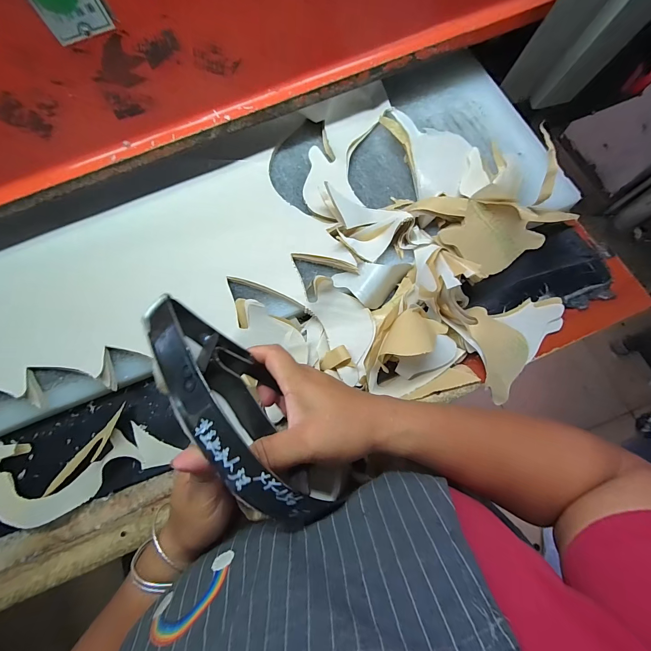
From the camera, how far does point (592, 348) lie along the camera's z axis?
1.481 metres

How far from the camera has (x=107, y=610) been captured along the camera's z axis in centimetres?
26.5

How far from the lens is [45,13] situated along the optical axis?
30.8 cm

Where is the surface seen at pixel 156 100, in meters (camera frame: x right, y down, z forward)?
(-0.229, -0.303, 0.419)

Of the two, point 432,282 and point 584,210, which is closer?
point 432,282

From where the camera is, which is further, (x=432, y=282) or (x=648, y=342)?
(x=648, y=342)

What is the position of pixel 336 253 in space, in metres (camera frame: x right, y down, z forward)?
(0.016, -0.107, 0.462)

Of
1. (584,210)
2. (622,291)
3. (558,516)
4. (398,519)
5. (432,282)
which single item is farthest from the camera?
(584,210)

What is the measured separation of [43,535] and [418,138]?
30.88 inches

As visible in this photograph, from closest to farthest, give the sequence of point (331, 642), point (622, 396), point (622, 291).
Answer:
1. point (331, 642)
2. point (622, 291)
3. point (622, 396)

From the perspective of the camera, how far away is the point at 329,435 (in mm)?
220

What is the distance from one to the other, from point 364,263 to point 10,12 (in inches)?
17.73

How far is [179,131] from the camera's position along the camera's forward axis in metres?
0.457

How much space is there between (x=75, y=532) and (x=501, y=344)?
64.4 cm

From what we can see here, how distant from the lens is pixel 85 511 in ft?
1.399

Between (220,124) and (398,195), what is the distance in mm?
295

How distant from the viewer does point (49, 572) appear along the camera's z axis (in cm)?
37.1

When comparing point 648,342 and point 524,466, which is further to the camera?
point 648,342

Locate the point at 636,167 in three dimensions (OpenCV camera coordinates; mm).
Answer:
(1347, -686, 1346)

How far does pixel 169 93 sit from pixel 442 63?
0.485 m

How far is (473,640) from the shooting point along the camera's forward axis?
144 mm

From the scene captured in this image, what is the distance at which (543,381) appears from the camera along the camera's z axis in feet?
5.331

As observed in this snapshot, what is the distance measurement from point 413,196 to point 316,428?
0.437 m
